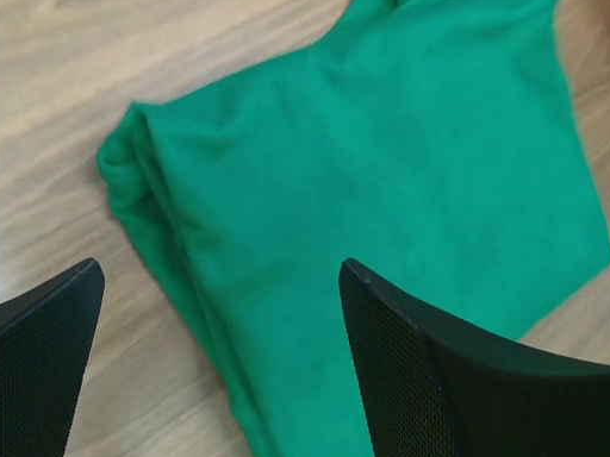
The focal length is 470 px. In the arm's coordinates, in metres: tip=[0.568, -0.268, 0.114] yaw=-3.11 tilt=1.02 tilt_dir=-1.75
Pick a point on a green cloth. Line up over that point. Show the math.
Green cloth: pixel (408, 144)
Spot straight below the gripper: (179, 267)
Error right in the image ~ 0.123 m
Error up in the image ~ 0.064 m
Image right, in the arm's axes = (cos(yaw), sin(yaw)) = (cos(-3.11), sin(-3.11)) = (-1.000, -0.032)
Image up, in the arm's axes = (-sin(yaw), cos(yaw)) = (0.032, -1.000)
Move = error right * image right + error up * image up = 0.123 * (-1.000, -0.032) + 0.064 * (0.032, -1.000) = (-0.121, -0.068) m
Goal = tip + move = (0.568, -0.268) + (-0.121, -0.068) = (0.447, -0.336) m
Length of the move = sqrt((-0.121)**2 + (-0.068)**2) = 0.139 m
Lined up to begin with (within 0.02 m)? 0.139 >= 0.02, so no
